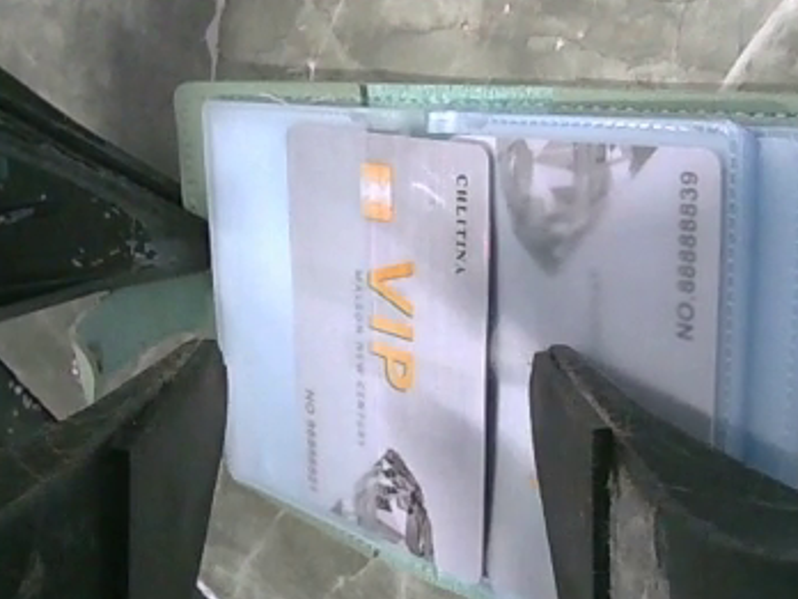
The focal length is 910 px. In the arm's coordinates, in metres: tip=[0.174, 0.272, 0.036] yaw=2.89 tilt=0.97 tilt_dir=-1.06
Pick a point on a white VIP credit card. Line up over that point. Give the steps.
White VIP credit card: at (388, 212)
Going straight down, the gripper lands at: (473, 329)
Offset right in the picture ≈ -0.022 m
Offset up in the picture ≈ 0.018 m
Picture right, in the arm's axes = (cos(yaw), sin(yaw)) = (cos(2.89), sin(2.89)) = (-0.969, 0.249)
Picture up, in the arm's axes = (-sin(yaw), cos(yaw)) = (-0.249, -0.969)
Move = offset right × picture right + offset up × picture up = -0.022 × (-0.969, 0.249) + 0.018 × (-0.249, -0.969) = (0.017, -0.023) m
Target = tip + move = (0.174, 0.272) + (0.017, -0.023) = (0.191, 0.249) m
Length of the move = √(0.017² + (-0.023)²) = 0.029 m
Lined up before moving (within 0.02 m)? 0.029 ≥ 0.02, so no
